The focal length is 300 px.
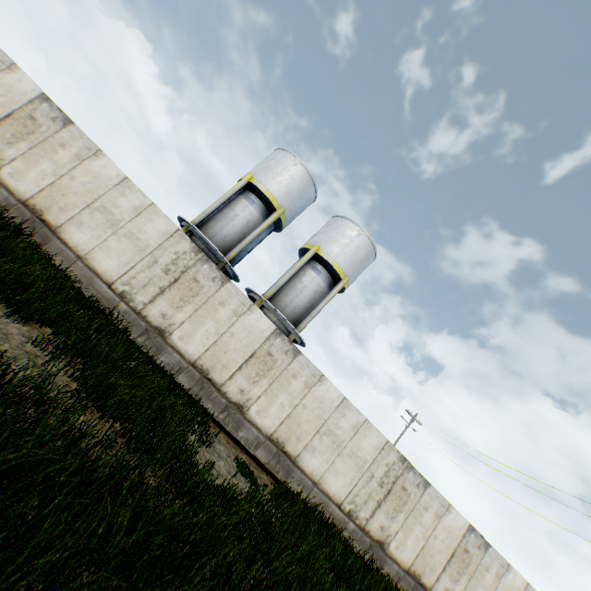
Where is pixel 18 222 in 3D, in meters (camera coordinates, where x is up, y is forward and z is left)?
(2.24, 9.01, 8.46)

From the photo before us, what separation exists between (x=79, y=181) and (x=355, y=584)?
45.7 ft

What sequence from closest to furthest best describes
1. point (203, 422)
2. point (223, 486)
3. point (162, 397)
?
point (223, 486)
point (162, 397)
point (203, 422)

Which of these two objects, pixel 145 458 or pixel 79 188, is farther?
pixel 79 188

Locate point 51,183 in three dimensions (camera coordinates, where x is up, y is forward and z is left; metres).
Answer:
(3.62, 9.55, 7.89)

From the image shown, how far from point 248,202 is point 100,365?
527 inches

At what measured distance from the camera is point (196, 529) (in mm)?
4098

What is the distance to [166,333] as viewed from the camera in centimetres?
988

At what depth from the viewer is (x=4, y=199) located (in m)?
9.16

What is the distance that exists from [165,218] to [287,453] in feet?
30.4

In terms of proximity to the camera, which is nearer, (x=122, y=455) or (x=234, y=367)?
(x=122, y=455)

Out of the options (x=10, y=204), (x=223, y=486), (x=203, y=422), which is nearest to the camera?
(x=223, y=486)

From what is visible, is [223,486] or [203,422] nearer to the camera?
[223,486]

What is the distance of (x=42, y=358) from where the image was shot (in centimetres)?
503

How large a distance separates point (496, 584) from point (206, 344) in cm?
1484

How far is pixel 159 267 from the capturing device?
33.0 feet

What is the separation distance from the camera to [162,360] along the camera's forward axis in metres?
9.04

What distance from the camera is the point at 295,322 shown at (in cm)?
1762

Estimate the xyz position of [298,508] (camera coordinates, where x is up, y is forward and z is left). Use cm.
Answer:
(-645, 896, -10)

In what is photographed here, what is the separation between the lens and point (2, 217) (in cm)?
846

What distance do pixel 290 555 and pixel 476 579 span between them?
11.1 metres

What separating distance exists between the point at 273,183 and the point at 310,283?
630 centimetres

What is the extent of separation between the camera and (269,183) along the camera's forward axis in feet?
56.8
